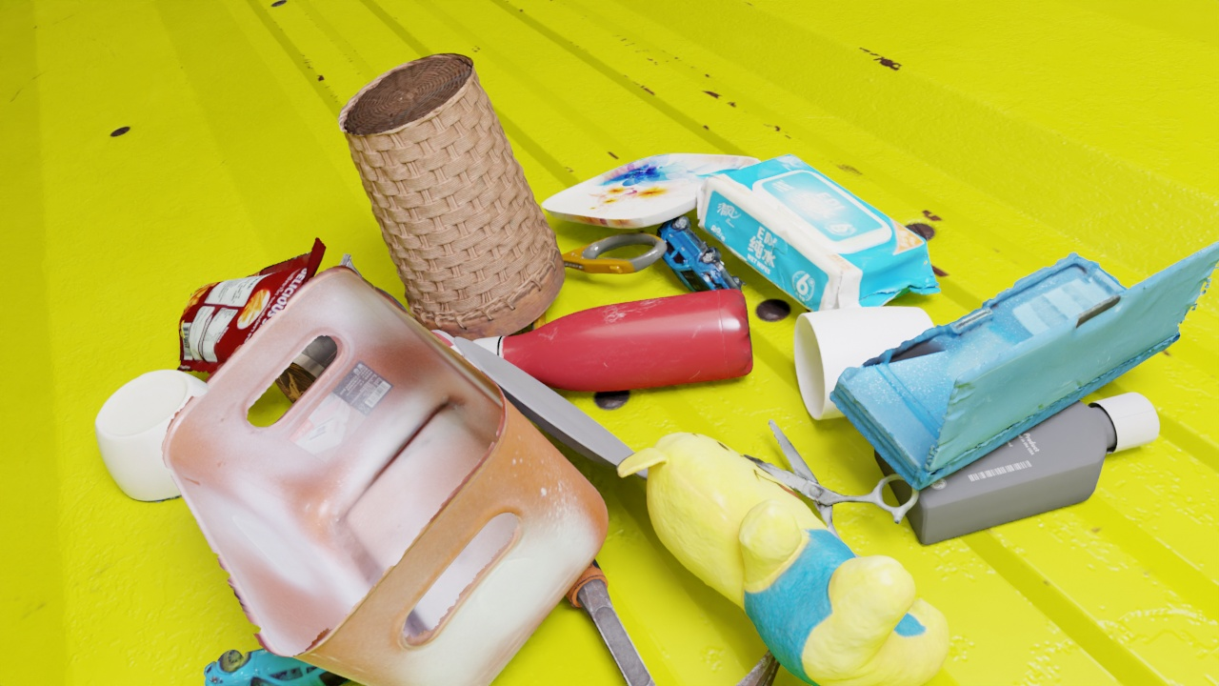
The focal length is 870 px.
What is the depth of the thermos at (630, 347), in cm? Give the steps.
Opposite edges: (474, 341), (747, 307)
Physical span across the line of sight ≈ 22.9 cm
Span in the image = √((747 − 474)² + (341 − 307)²) = 275 px
Depth = focal length × physical span / span in the image = 870 × 22.9 / 275 = 72.4 cm
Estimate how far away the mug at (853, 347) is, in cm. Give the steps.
Opposite edges: (794, 326), (933, 326)
Physical span across the line of sight ≈ 10.2 cm
Span in the image = 933 − 794 = 139 px
Depth = focal length × physical span / span in the image = 870 × 10.2 / 139 = 63.8 cm
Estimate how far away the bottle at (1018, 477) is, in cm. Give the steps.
Opposite edges: (919, 542), (1155, 409)
Physical span across the line of sight ≈ 18.4 cm
Span in the image = √((1155 − 919)² + (542 − 409)²) = 271 px
Depth = focal length × physical span / span in the image = 870 × 18.4 / 271 = 59.1 cm
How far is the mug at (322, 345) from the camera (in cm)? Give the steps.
Opposite edges: (358, 272), (289, 399)
Physical span across the line of sight ≈ 12.9 cm
Span in the image = √((358 − 289)² + (399 − 272)²) = 145 px
Depth = focal length × physical span / span in the image = 870 × 12.9 / 145 = 77.4 cm
